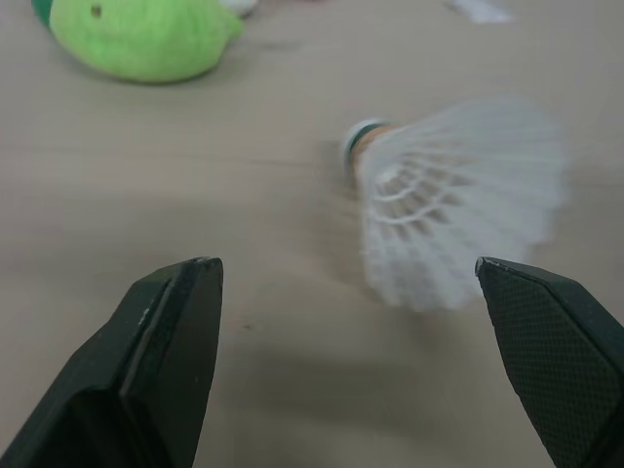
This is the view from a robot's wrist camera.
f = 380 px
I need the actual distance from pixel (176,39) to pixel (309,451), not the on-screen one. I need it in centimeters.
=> 23.2
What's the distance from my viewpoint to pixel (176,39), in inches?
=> 8.9
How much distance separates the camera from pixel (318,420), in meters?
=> 0.096
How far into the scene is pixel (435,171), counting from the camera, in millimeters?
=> 168
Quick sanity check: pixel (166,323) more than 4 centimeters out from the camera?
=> yep
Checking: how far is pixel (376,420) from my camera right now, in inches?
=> 3.8
